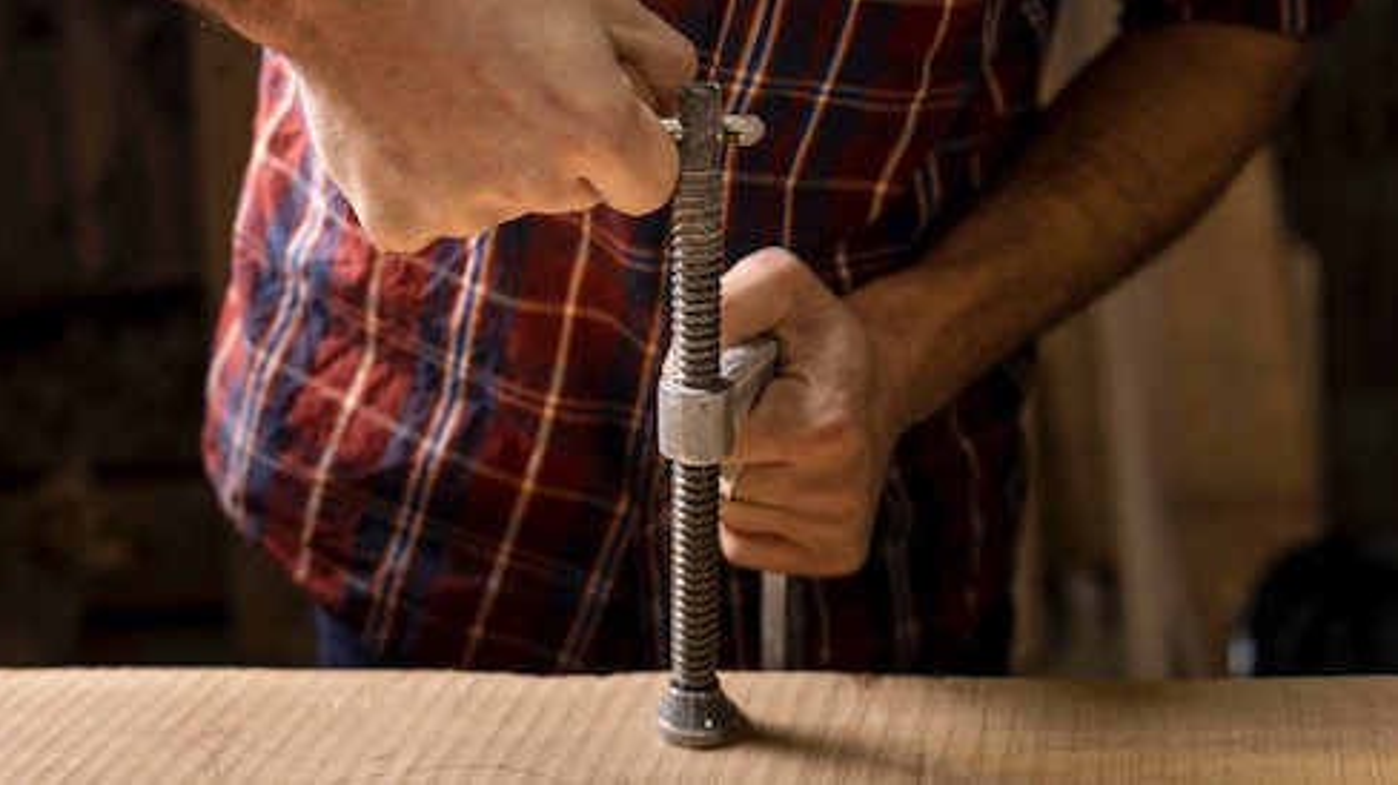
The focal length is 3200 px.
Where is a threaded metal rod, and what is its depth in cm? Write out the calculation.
Position in the image: (697, 474)
Opposite edges: (691, 743), (697, 84)
Size in the image = √((697 − 691)² + (743 − 84)²) = 659 px
Physical size ≈ 19.0 cm
Distance = focal length × physical size ÷ size in the image = 3200 × 19.0 ÷ 659 = 92.3 cm
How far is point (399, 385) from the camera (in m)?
1.106
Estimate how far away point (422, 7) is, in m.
0.883
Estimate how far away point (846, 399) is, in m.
1.014
